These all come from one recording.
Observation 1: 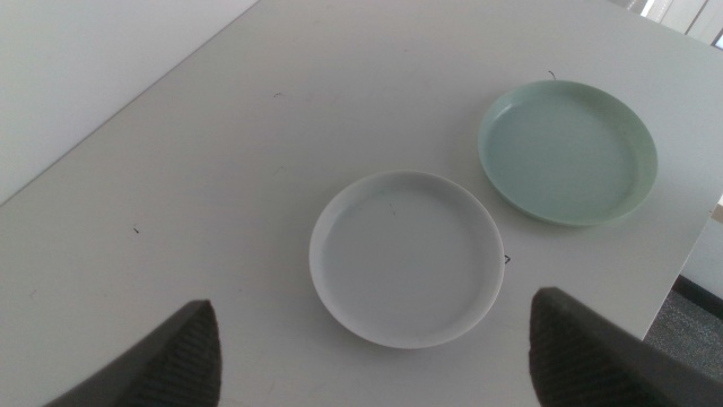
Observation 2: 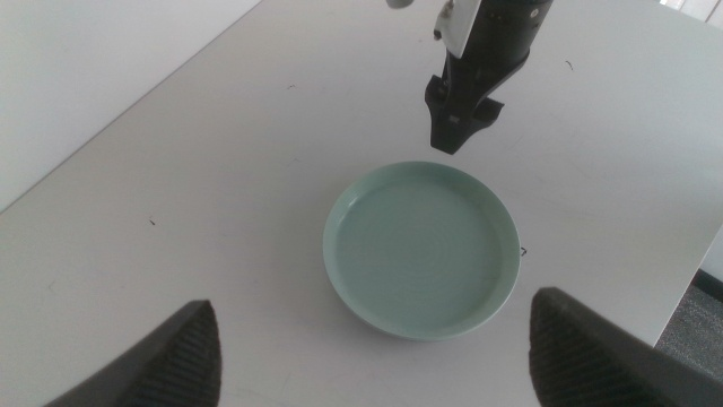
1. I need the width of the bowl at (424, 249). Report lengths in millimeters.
It's about 186 mm across.
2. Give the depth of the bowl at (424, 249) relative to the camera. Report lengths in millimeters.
512 mm, roughly.
